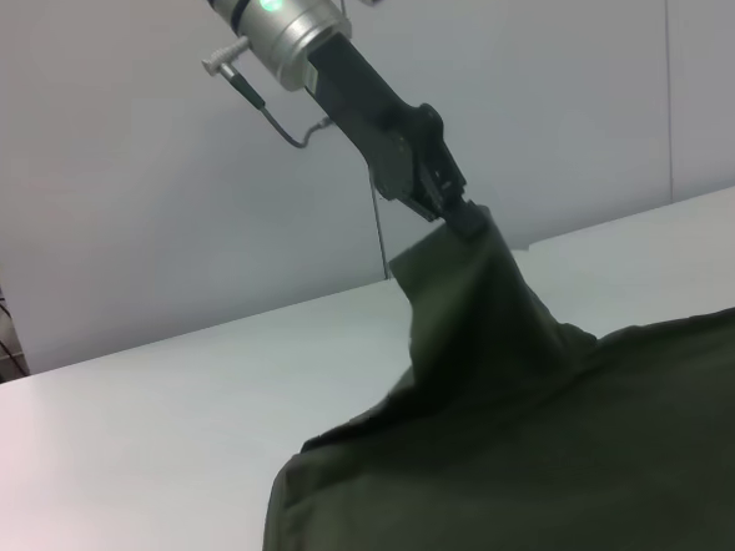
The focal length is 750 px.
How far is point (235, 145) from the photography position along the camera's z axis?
2.625 feet

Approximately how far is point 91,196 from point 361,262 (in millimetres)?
298

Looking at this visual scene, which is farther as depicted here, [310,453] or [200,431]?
[200,431]

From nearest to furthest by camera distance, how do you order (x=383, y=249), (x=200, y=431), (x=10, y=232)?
(x=200, y=431), (x=10, y=232), (x=383, y=249)

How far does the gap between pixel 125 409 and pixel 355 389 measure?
0.661ft

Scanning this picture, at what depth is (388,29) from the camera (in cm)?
80.6

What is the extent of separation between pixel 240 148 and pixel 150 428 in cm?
32.3

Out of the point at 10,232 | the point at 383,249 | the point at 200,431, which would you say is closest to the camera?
the point at 200,431

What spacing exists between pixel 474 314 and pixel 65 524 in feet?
1.031

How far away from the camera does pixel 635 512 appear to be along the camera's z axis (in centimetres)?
40.8

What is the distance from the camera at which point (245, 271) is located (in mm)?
844

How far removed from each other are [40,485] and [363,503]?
9.92 inches

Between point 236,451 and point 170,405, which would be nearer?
point 236,451

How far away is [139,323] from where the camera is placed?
82.9 cm

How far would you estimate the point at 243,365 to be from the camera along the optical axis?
70.0 centimetres

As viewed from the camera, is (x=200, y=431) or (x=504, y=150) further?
(x=504, y=150)

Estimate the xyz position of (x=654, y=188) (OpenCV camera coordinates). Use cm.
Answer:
(36.3, -11.0, 95.9)

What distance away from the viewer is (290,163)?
2.696 feet

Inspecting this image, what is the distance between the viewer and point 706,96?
93.7cm

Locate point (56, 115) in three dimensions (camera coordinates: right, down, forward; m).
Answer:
(-0.302, -0.156, 0.746)

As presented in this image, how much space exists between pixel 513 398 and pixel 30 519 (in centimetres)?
34.0

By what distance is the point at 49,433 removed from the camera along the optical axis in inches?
24.88

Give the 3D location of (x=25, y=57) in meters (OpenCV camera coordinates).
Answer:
(-0.321, -0.205, 0.722)
